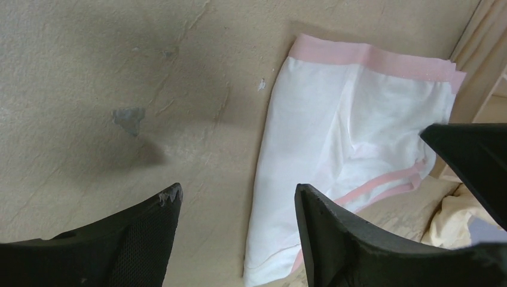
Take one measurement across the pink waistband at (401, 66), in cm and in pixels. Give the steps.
Real size ≈ 12.2 cm
Edges: (295, 43), (462, 79)
Size in pixels = √((462 − 295)² + (79 − 43)²) = 171 px
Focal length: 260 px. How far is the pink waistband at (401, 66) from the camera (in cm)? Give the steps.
Distance = focal length × real size ÷ size in pixels = 260 × 12.2 ÷ 171 = 18.5 cm
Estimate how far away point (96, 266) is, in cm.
6.8
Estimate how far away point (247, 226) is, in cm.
22.6
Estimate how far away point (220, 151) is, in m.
0.180
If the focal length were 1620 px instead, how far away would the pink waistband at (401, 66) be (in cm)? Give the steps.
Distance = focal length × real size ÷ size in pixels = 1620 × 12.2 ÷ 171 = 115.6 cm
